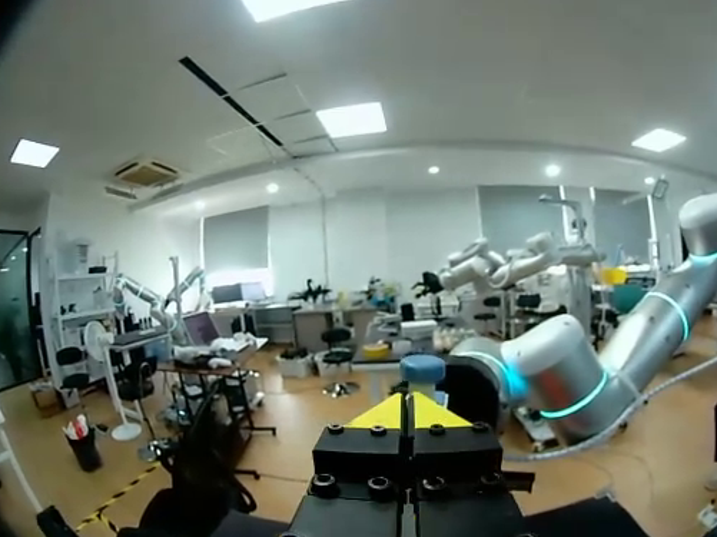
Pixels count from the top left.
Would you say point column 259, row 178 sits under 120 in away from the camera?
no
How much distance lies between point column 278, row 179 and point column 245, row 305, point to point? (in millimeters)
Close to 2350 mm.
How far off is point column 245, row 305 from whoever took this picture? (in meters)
Close to 5.104 m.
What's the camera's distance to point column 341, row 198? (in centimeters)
502.6 cm, roughly.
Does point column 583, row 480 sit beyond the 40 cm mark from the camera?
yes
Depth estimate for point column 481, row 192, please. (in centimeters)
467.9 cm, roughly.
